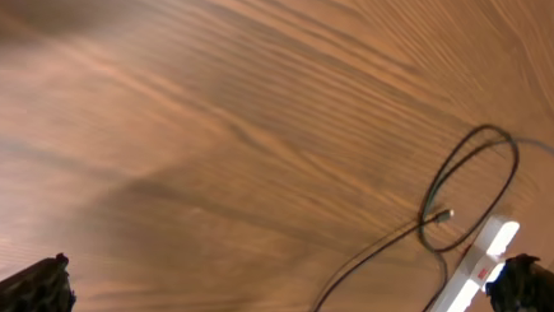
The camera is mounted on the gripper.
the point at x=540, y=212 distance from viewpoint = 29.2 inches
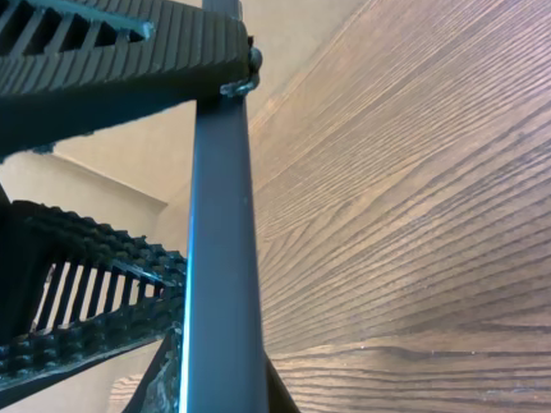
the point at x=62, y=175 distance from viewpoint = 35.2 inches
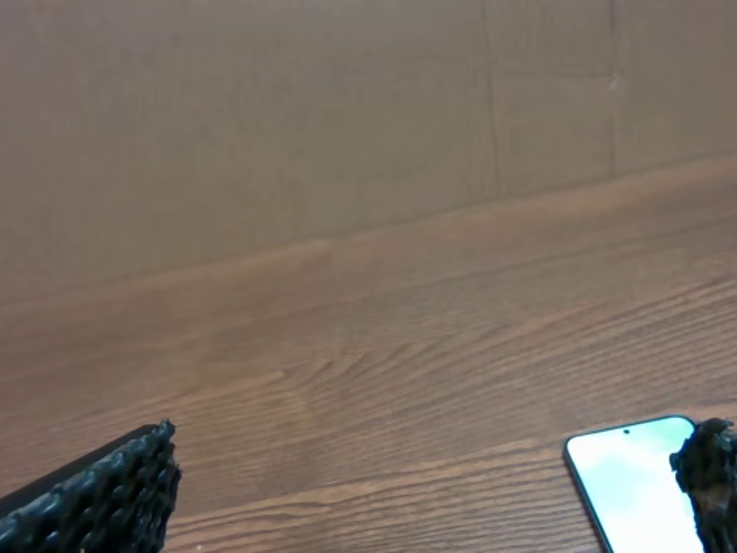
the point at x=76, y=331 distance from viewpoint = 21.8 inches
